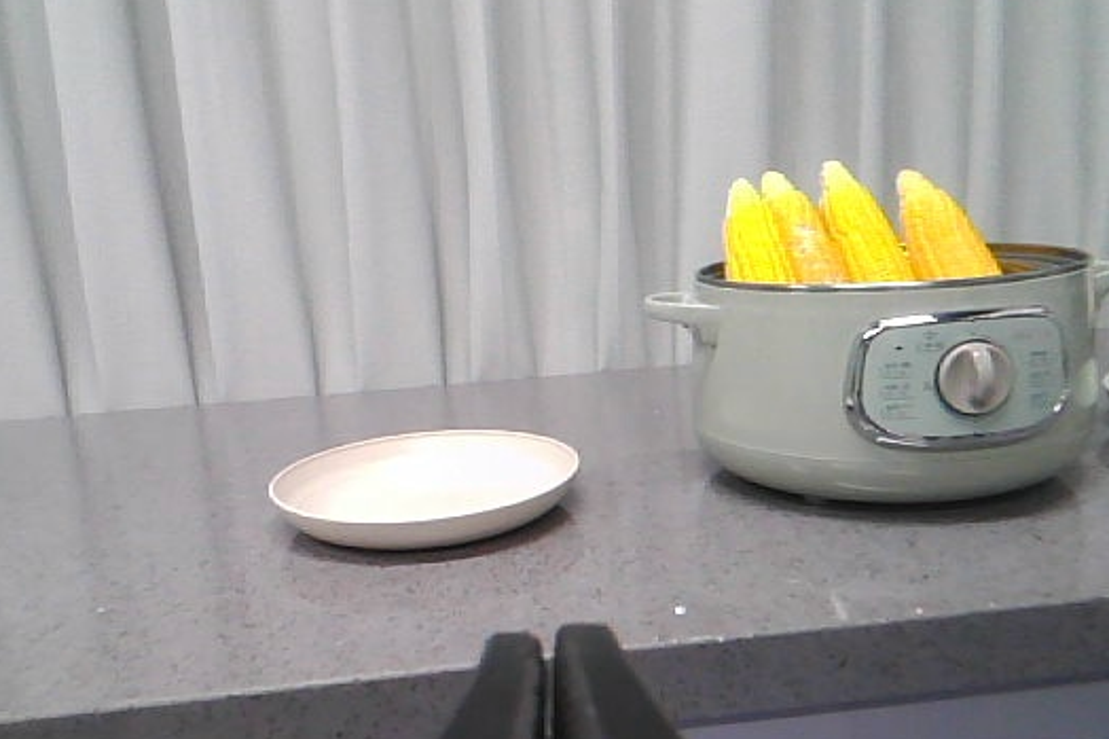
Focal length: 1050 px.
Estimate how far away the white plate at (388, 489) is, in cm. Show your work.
Actual size ~ 18.7 cm
Edges: (269, 489), (564, 489)
Apparent size = 564 - 269 = 295 px
Depth = focal length * actual size / apparent size = 1050 * 18.7 / 295 = 66.6 cm
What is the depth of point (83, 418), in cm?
102.7
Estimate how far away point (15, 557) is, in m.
0.647
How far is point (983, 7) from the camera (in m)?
1.040
